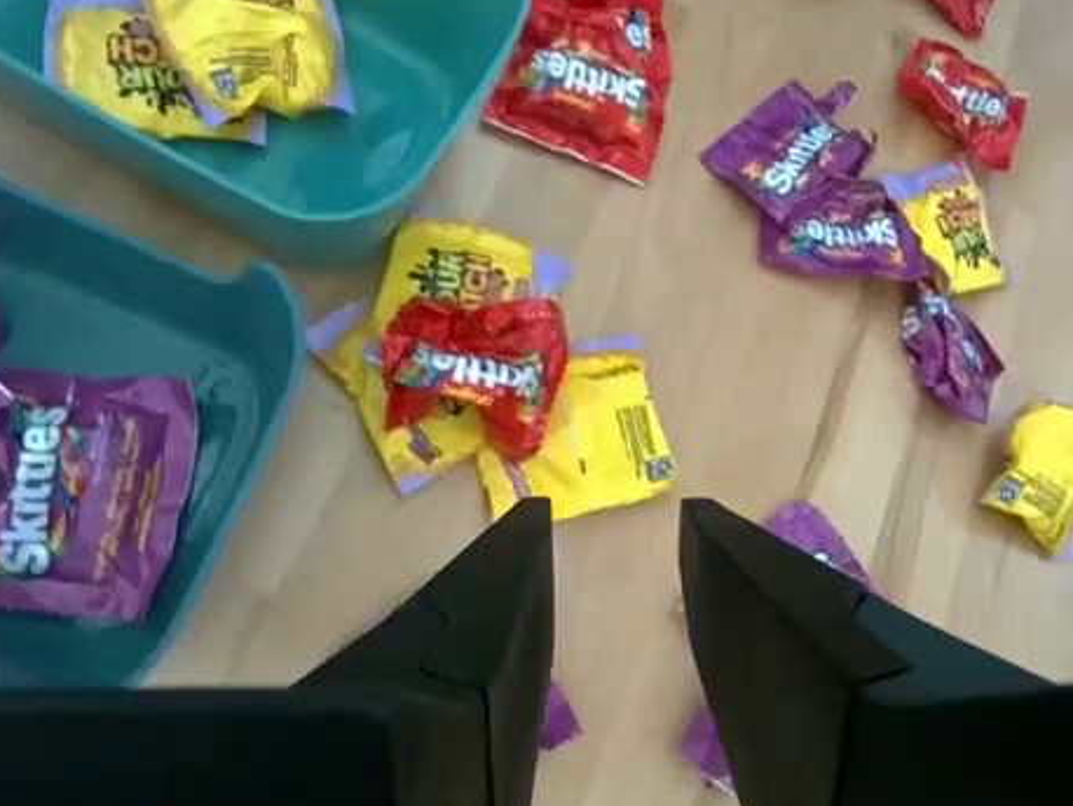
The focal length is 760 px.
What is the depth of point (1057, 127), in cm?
46.2
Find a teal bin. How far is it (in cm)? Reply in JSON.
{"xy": [329, 193], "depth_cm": 31.6}
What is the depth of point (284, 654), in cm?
27.7
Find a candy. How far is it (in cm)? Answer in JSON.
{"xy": [584, 83], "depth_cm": 34.6}
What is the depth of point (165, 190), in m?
0.294
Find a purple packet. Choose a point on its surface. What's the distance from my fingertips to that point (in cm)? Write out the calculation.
Where the fingertips would meet: at (627, 536), depth ≈ 11.0 cm
Purple packet: at (59, 544), depth ≈ 25.3 cm
Forward = object depth - fingertip depth = 25.3 - 11.0 = 14.3 cm
Right of the fingertips ≈ -17.7 cm
Down from the fingertips ≈ 2.8 cm
Distance = √(forward² + right² + down²) = √(14.3² + (-17.7)² + 2.8²) = 22.9 cm
